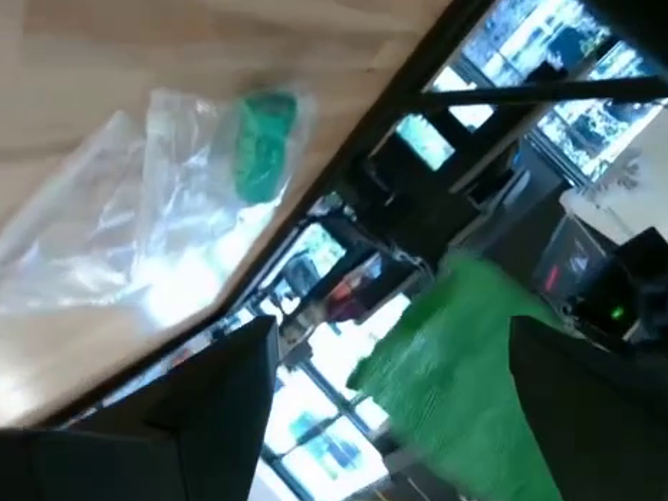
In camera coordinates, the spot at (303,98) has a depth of 365 millimetres.
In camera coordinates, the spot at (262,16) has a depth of 283 millimetres.
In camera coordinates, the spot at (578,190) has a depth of 3027 millimetres.
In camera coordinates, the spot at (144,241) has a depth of 331 millimetres.
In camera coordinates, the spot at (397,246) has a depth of 633 millimetres.
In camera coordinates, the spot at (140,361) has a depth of 716 millimetres.
